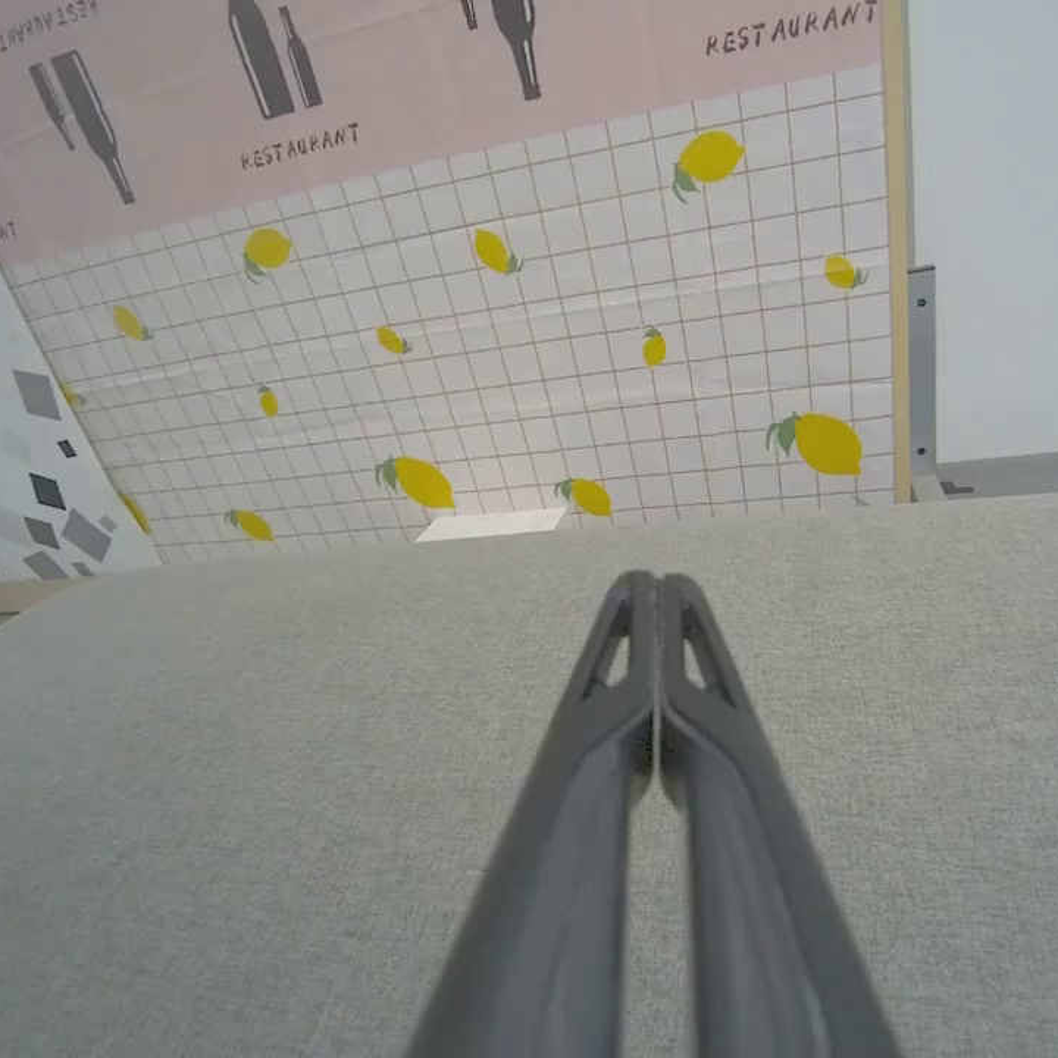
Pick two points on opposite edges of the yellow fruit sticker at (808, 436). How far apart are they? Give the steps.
Physical size ≈ 11.3 cm
Endpoints: (779, 422), (860, 461)
Size in pixels = sqrt((860 - 779)^2 + (461 - 422)^2) = 90 px
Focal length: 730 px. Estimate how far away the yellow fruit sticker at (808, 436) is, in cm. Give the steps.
Depth = focal length * physical size / size in pixels = 730 * 11.3 / 90 = 91.7 cm
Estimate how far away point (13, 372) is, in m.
1.132
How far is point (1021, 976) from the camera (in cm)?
18.8
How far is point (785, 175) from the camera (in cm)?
79.1
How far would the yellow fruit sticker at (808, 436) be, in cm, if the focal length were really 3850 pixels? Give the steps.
Depth = focal length * physical size / size in pixels = 3850 * 11.3 / 90 = 483.4 cm
